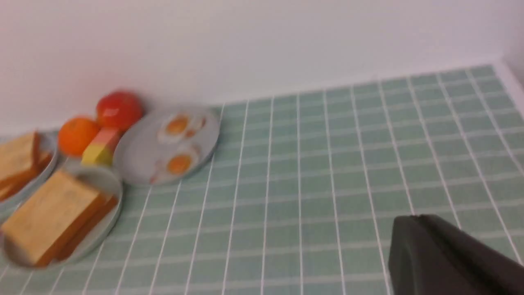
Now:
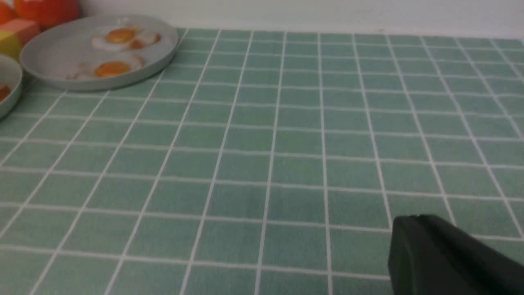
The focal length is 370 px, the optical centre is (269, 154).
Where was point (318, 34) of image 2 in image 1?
[324, 91]
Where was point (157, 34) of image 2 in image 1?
[203, 118]
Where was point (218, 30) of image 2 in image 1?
[246, 101]
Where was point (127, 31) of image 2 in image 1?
[181, 120]
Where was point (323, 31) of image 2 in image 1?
[329, 86]
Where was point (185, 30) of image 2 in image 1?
[221, 107]
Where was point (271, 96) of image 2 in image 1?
[295, 166]
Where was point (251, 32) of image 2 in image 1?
[272, 98]
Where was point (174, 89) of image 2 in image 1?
[224, 172]
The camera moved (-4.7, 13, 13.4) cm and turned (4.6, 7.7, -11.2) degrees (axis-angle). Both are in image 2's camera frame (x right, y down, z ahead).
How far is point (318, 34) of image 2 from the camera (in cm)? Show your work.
In image 1: (324, 91)
Lens distortion: small
Corrected for the turn = (324, 91) rotated by (-4.6, -7.7, 11.2) degrees = (282, 128)
Disparity in y = 128 − 34 = 94 px
Pixels from centre = 128 − 154 = -26 px
Depth = (focal length × move down − pixels from centre × move ahead) ÷ disparity = (370 × 13 − (-26) × 13.4) ÷ 94 = (4810 − (-348.4)) ÷ 94 = 5158.4 ÷ 94 = 54.9 cm
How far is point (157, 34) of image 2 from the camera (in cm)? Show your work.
In image 1: (203, 118)
Lens distortion: small
Corrected for the turn = (203, 118) rotated by (-4.6, -7.7, 11.2) degrees = (157, 130)
Disparity in y = 130 − 34 = 96 px
Pixels from centre = 130 − 154 = -24 px
Depth = (focal length × move down − pixels from centre × move ahead) ÷ disparity = (370 × 13 − (-24) × 13.4) ÷ 96 = (4810 − (-321.6)) ÷ 96 = 5131.6 ÷ 96 = 53.5 cm
